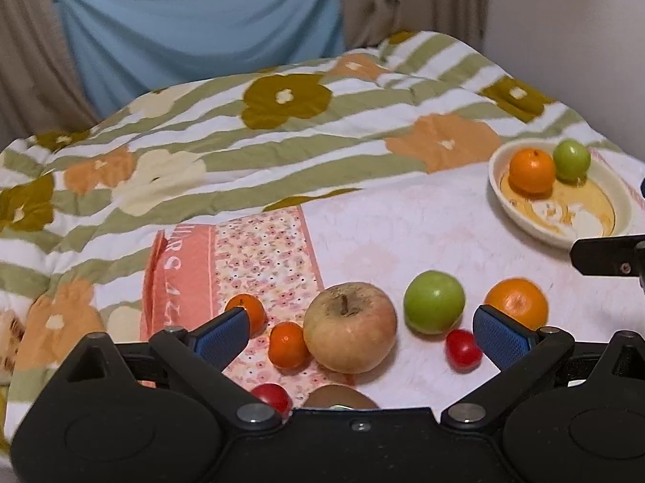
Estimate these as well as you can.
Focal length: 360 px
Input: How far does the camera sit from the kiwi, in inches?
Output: It's about 9.0 inches away.
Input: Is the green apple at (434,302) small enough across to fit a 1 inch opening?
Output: No
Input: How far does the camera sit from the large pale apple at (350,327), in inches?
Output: The large pale apple at (350,327) sits about 9.6 inches away.
